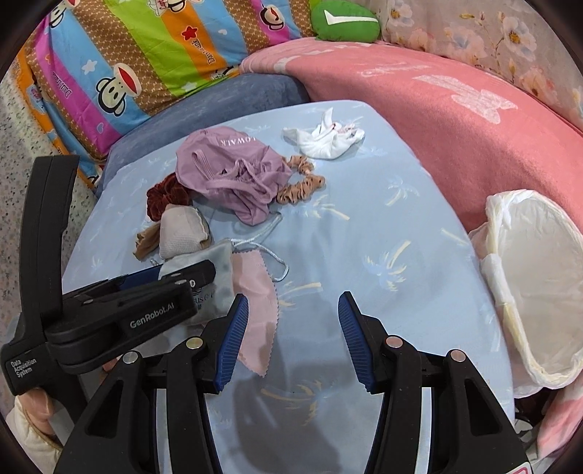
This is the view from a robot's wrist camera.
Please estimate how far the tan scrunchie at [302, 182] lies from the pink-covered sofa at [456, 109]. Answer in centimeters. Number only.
31.1
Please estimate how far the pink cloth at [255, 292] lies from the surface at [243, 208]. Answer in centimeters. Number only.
9.1
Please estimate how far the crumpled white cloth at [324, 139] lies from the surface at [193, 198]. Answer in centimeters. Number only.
19.4
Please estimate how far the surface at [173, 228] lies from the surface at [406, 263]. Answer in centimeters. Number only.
23.1
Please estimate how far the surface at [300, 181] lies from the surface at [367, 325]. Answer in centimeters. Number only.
18.0
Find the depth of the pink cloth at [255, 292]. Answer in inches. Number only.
7.4
